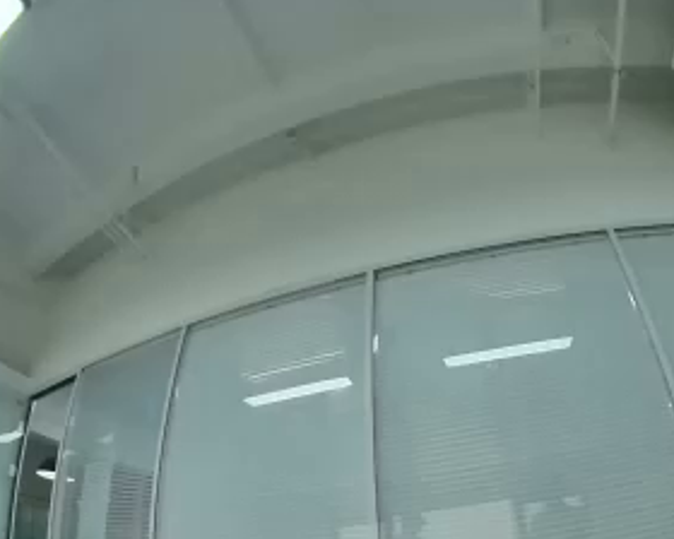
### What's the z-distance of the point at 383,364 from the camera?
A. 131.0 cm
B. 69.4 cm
A.

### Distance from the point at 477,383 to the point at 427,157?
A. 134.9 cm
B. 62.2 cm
A.

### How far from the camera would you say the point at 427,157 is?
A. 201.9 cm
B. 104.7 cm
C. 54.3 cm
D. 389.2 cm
A.

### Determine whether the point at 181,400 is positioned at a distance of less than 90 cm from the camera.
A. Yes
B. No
B.

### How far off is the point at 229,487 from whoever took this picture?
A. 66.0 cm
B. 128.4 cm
B.

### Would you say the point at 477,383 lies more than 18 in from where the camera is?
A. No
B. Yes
B.

